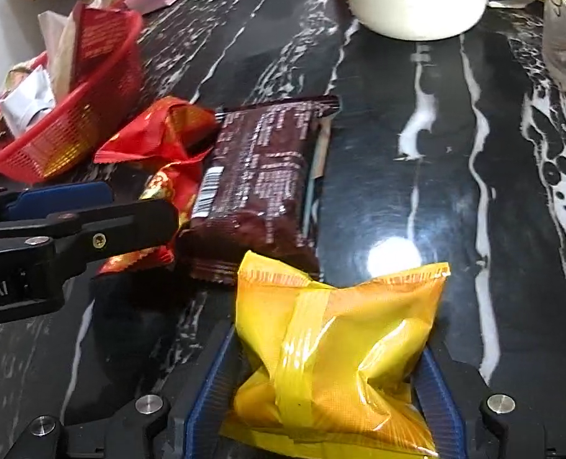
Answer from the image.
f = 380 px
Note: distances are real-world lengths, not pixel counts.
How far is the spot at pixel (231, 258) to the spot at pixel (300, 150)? 54 mm.
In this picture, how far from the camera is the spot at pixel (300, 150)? 161 mm.
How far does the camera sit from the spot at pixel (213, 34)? 308 mm.
